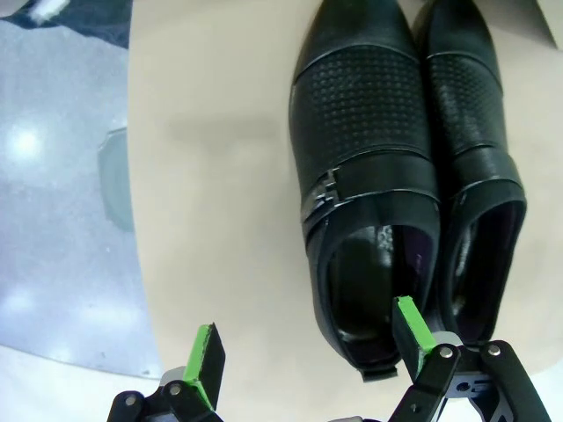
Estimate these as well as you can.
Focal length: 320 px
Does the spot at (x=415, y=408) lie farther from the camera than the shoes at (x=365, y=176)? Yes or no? No.
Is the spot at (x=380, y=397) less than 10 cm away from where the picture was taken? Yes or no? No.
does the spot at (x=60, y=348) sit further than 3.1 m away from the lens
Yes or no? No.
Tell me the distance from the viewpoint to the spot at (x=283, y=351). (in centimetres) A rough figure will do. 29
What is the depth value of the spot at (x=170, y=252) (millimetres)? 253
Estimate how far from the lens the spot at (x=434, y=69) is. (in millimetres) 185
